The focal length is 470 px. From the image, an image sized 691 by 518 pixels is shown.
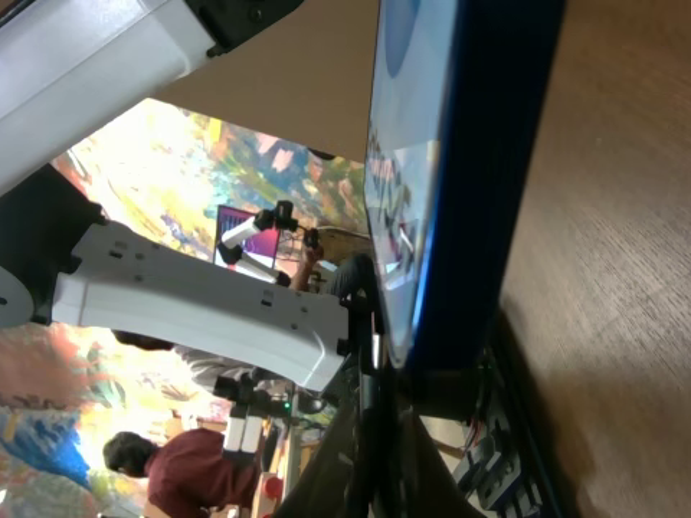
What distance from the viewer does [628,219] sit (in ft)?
1.030

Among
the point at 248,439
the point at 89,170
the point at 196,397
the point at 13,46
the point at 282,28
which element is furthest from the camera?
the point at 196,397

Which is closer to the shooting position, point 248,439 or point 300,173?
point 248,439

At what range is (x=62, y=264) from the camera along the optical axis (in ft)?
1.029

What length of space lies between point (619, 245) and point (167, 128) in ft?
8.064

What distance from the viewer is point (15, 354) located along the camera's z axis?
3210mm

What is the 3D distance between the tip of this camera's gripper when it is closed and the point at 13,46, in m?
0.246

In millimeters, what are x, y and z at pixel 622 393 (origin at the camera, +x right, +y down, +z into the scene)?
(179, 87, 286)

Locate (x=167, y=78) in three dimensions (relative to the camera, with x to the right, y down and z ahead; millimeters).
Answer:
(-85, -88, 234)

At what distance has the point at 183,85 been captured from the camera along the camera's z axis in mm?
792

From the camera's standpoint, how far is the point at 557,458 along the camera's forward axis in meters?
0.332

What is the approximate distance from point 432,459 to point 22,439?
14.268ft

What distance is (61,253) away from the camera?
1.037ft

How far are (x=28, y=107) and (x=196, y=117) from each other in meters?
2.324

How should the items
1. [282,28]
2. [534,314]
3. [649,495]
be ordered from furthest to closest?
[282,28] → [534,314] → [649,495]

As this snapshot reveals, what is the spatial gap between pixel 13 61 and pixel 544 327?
1.269ft

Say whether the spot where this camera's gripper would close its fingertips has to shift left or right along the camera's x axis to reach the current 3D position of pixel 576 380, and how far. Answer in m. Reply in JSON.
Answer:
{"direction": "right", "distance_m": 0.162}

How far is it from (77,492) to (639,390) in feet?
14.751

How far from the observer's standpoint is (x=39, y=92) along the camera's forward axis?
0.238 metres

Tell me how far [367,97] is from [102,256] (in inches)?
22.78

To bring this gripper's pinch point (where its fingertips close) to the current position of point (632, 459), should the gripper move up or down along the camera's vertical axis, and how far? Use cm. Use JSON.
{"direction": "down", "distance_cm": 8.7}

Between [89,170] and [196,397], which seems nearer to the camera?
[89,170]

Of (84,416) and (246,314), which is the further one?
(84,416)

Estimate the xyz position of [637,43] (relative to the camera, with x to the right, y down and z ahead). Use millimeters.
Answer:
(227, -168, 343)

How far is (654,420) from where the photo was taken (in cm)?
25.9

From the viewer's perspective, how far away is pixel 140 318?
1.106 ft

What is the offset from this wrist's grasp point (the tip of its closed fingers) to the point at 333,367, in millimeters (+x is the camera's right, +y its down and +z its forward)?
(-17, 49, 270)
